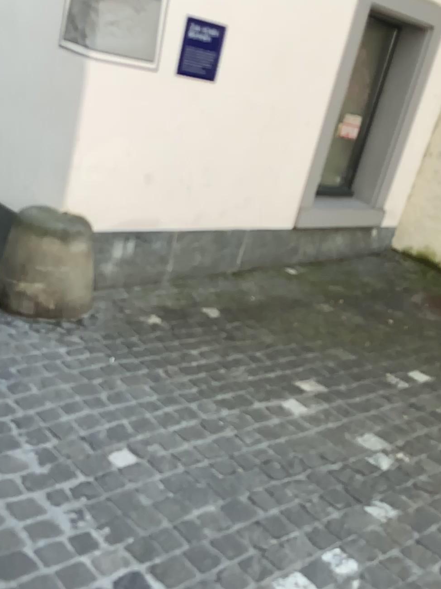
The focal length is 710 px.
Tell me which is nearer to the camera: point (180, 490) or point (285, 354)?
point (180, 490)

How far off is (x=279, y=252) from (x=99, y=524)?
314 centimetres

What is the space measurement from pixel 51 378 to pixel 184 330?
87cm

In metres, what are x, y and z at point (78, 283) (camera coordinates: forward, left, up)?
(3.42, 0.68, 0.05)

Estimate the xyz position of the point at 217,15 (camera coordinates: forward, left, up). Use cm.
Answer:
(365, 1, 141)

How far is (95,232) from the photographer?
3.59 metres

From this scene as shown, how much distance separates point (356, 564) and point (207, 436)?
772 millimetres

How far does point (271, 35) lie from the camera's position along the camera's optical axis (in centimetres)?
396

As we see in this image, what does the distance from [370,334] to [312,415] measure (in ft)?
4.02

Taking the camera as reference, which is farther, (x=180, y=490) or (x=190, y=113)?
(x=190, y=113)

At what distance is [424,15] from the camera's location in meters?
4.91

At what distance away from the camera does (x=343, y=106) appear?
4799mm

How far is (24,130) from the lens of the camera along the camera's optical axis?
383 cm

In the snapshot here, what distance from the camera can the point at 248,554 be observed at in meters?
2.05

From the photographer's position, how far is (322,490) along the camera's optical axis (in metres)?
2.43

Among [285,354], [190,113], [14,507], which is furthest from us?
[190,113]

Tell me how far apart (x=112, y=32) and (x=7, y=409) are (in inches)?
72.0

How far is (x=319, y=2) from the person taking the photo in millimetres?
4104

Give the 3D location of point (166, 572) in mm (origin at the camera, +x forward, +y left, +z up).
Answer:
(1930, 148, -767)

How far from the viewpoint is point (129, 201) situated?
3699mm

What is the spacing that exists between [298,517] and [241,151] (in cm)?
246

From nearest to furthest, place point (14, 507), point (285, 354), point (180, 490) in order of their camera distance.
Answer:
point (14, 507), point (180, 490), point (285, 354)
